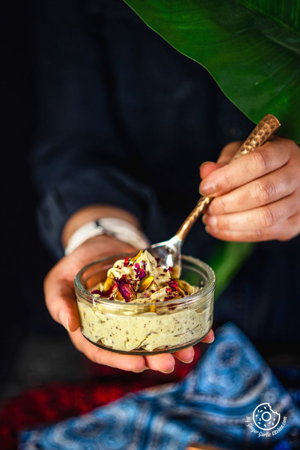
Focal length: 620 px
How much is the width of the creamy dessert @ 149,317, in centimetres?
9.4 cm.
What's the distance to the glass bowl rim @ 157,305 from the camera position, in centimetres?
41.6 cm.
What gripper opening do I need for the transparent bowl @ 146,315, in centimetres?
9.1 cm.
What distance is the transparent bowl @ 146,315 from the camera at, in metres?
0.416 m.
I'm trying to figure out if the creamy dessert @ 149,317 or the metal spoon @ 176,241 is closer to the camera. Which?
The creamy dessert.
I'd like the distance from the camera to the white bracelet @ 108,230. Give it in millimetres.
578 mm.
